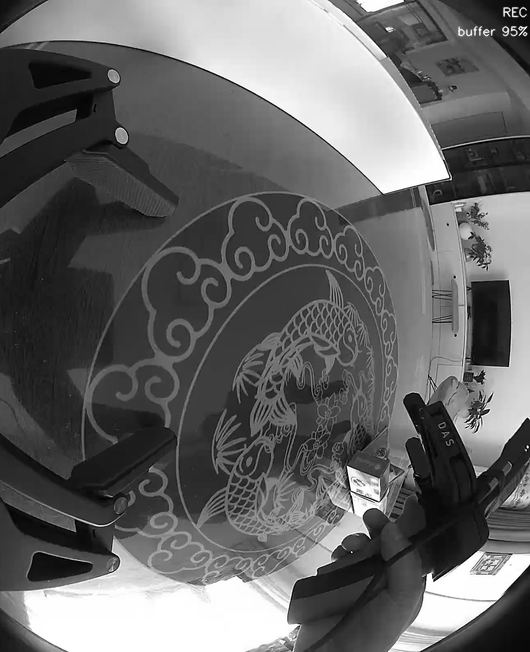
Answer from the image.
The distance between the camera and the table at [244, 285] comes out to 140 mm.
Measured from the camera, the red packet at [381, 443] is 223 mm away.
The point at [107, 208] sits 96 mm from the camera.
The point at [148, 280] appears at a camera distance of 109 mm.
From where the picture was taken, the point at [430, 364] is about 2019 mm away.
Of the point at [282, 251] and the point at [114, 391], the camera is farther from the point at [282, 251].
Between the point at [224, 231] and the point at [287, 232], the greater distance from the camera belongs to the point at [287, 232].
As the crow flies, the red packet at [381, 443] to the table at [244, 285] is 231 mm.
